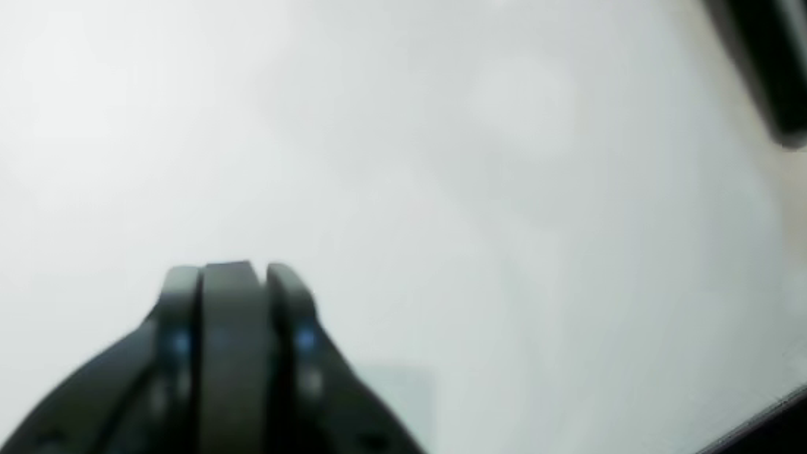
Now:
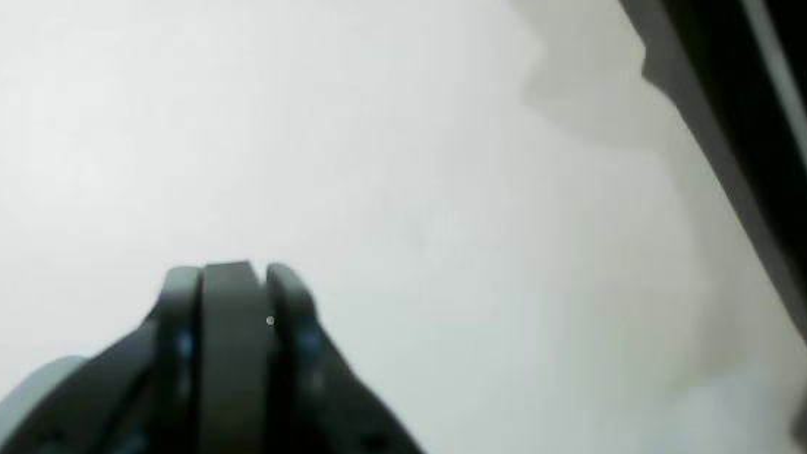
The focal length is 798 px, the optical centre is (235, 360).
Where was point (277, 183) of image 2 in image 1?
[132, 87]
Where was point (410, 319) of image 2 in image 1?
[288, 207]
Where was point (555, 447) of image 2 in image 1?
[460, 320]
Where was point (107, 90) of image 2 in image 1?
out of view
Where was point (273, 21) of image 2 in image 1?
out of view
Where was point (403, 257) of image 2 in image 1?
[273, 146]
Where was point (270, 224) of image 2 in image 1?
[129, 128]
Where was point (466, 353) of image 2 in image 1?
[352, 235]
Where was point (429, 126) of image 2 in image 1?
[286, 14]
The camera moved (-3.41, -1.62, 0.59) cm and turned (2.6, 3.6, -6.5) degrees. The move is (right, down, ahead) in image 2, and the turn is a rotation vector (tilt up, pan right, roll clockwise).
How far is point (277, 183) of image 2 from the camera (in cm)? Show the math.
In image 1: (132, 87)
Lens distortion: small
With the camera's turn undone = (132, 87) rotated by (-2.6, -3.6, 6.5) degrees = (112, 112)
Parallax in x = 112 - 277 = -165 px
Pixels from centre = 112 - 235 = -123 px
Depth = (focal length · move right - pixels from centre · move ahead) / parallax = (798 · (-3.41) - (-123) · 0.59) / (-165) = (-2721.18 - (-72.57)) / (-165) = -2648.61 / (-165) = 16.1 cm
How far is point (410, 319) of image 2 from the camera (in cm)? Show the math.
In image 1: (288, 207)
Lens distortion: small
With the camera's turn undone = (288, 207) rotated by (-2.6, -3.6, 6.5) degrees = (252, 249)
Parallax in x = 252 - 410 = -158 px
Pixels from centre = 252 - 235 = 17 px
Depth = (focal length · move right - pixels from centre · move ahead) / parallax = (798 · (-3.41) - 17 · 0.59) / (-158) = (-2721.18 - 10.03) / (-158) = -2731.21 / (-158) = 17.3 cm
